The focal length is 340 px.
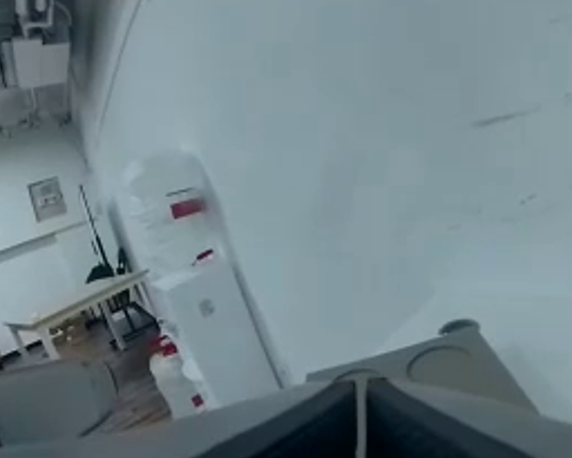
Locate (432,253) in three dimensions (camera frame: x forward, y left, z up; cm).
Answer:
(60.2, -27.7, -4.9)

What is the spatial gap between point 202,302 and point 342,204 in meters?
0.80

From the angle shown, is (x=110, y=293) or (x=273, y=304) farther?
(x=110, y=293)

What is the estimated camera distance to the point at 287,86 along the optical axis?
0.79 m

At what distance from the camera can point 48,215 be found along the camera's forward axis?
4.96 m

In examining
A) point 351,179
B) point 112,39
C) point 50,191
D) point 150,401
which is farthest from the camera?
point 50,191

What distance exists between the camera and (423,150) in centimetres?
54.7

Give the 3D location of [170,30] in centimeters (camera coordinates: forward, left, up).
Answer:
(127.7, 49.9, 80.2)

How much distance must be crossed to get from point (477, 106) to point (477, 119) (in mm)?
21

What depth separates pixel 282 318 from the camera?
122.2 cm

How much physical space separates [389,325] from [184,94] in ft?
3.81

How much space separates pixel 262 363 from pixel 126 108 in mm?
1845

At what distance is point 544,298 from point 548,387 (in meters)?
0.21

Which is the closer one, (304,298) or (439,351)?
(439,351)

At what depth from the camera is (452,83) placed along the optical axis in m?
0.46

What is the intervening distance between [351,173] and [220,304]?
87.4cm

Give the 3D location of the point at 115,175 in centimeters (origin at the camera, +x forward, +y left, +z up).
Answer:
(317.0, 164.6, 49.6)

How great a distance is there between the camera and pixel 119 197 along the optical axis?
10.986 feet

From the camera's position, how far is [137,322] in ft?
13.28

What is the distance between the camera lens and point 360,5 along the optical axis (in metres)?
0.55

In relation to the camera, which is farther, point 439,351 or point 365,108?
point 365,108

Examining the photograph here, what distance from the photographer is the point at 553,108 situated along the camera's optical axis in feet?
1.15

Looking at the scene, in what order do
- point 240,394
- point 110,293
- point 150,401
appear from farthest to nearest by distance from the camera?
point 110,293, point 150,401, point 240,394
